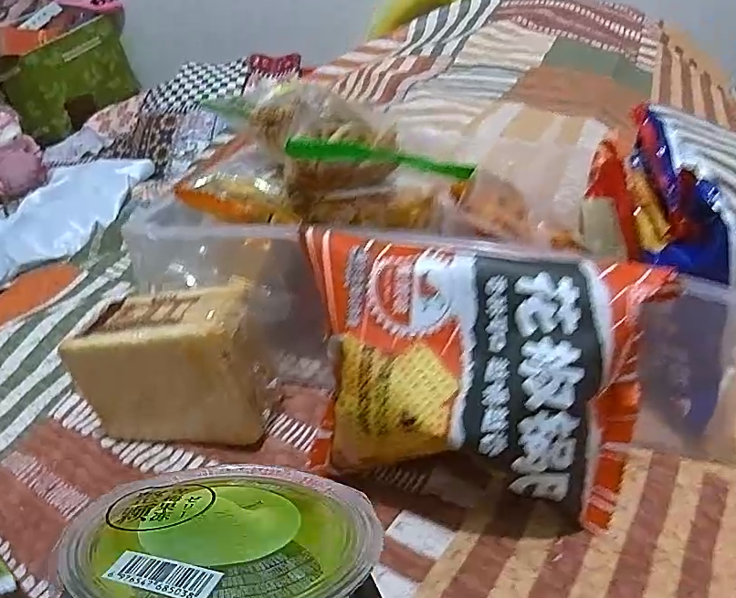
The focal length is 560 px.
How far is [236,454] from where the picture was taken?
207mm

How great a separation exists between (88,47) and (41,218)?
1063 millimetres

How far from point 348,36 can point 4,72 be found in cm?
96.7

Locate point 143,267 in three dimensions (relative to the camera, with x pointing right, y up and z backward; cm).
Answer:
(-9.1, 1.5, -22.0)

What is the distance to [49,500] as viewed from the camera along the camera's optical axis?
191 mm

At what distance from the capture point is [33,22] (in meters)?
1.436

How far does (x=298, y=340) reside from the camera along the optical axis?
0.223 meters

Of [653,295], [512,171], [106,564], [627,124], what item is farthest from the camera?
[627,124]

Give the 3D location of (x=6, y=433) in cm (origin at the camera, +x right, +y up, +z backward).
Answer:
(-17.7, -6.1, -23.1)

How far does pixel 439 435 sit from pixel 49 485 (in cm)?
16.3

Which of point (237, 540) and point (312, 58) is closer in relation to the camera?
point (237, 540)

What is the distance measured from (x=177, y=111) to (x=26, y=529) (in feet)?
3.183

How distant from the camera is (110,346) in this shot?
0.192 m

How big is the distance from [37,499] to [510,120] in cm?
37.6

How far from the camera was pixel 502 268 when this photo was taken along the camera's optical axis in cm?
16.0

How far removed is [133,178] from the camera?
851 mm

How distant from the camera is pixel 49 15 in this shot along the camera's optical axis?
147.8cm

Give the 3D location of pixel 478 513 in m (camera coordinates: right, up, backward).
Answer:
(0.040, -0.070, -0.180)

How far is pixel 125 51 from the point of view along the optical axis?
1.679 meters

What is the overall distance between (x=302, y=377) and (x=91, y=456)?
0.319 ft

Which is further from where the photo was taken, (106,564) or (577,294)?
(577,294)

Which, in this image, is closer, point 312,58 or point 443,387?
point 443,387

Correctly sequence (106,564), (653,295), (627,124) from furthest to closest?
(627,124) → (653,295) → (106,564)
